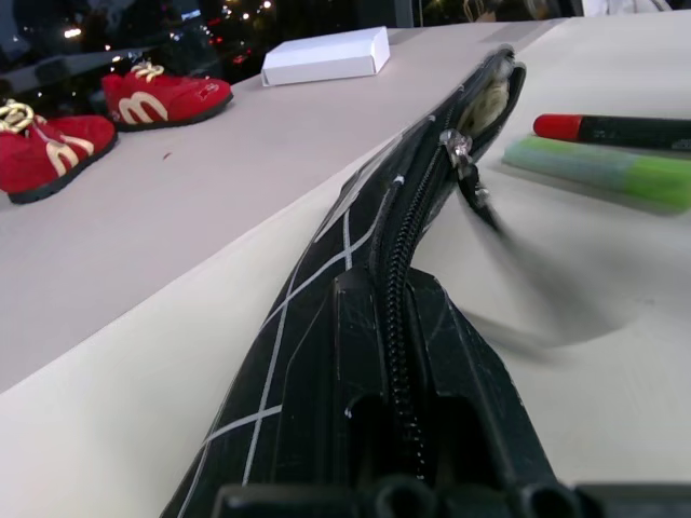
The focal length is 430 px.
What's the camera depth reading for the light-green highlighter at (605, 171)?
A: 0.235m
B: 0.380m
A
distance the light-green highlighter at (605, 171) and the surface at (444, 311)
A: 0.214m
B: 0.424m
C: 0.108m
A
What's the depth to the surface at (444, 311)?
A: 0.107m
B: 0.074m
B
How much farther than the red marker at (615, 130) is the surface at (161, 120) from the camera?
A: 0.261m
B: 0.068m
C: 0.134m
A
How far from the camera would you say the surface at (448, 354) is?
A: 0.173m
B: 0.107m
C: 0.066m
D: 0.281m
C
